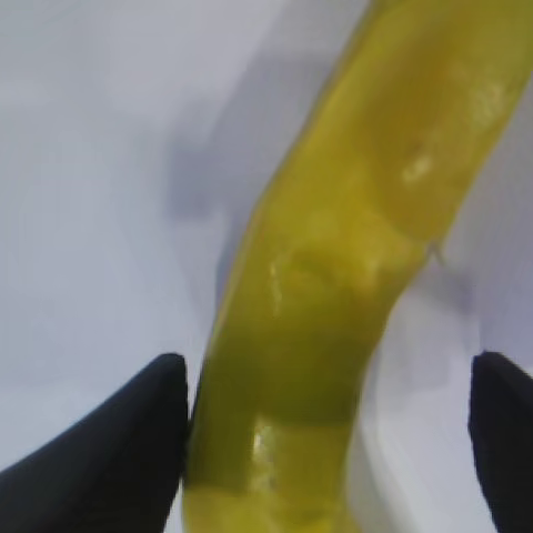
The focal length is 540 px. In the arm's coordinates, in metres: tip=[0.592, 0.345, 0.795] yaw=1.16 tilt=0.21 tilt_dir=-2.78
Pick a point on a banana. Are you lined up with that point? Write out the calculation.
Banana: pixel (352, 243)
Going straight down, the gripper lands at: (328, 392)
Offset right in the image ~ 0.006 m
Offset up in the image ~ 0.036 m
Image right, in the arm's axes = (cos(yaw), sin(yaw)) = (cos(1.16), sin(1.16)) = (0.399, 0.917)
Image up, in the arm's axes = (-sin(yaw), cos(yaw)) = (-0.917, 0.399)
Move = offset right * image right + offset up * image up = 0.006 * (0.399, 0.917) + 0.036 * (-0.917, 0.399) = (-0.031, 0.020) m
New position = tip + move = (0.592, 0.345) + (-0.031, 0.020) = (0.561, 0.365) m
Distance to move = sqrt((-0.031)**2 + 0.020**2) = 0.037 m
Lined up (within 0.02 m)? 0.037 >= 0.02, so no
